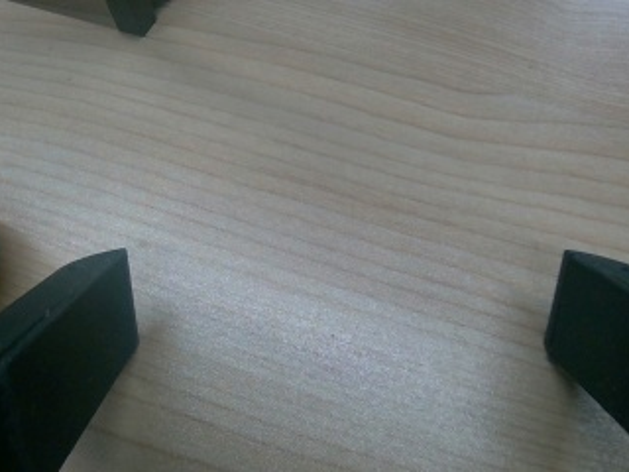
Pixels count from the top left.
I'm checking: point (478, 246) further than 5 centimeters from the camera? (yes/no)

yes

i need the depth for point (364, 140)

approx. 9.9 centimeters

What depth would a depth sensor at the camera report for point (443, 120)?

approx. 10.3 centimeters

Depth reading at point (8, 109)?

approx. 9.9 centimeters

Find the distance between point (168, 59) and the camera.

approx. 10.8 centimeters

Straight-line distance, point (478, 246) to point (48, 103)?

approx. 10.4 centimeters

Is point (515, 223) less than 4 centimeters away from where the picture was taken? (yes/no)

no

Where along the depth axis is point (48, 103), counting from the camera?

approx. 10.0 centimeters

